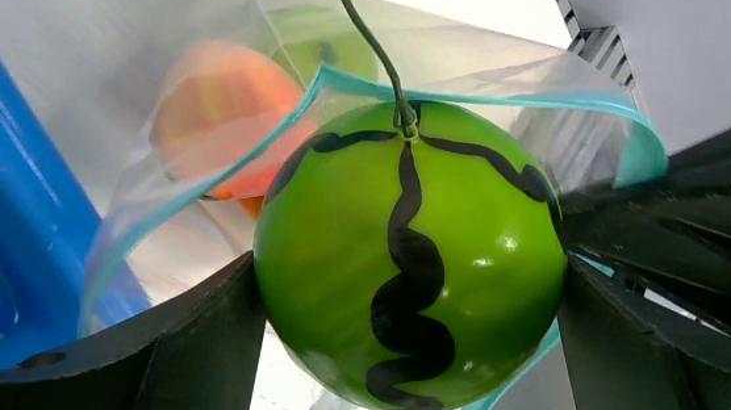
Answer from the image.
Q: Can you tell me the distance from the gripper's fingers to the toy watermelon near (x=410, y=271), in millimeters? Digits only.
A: 41
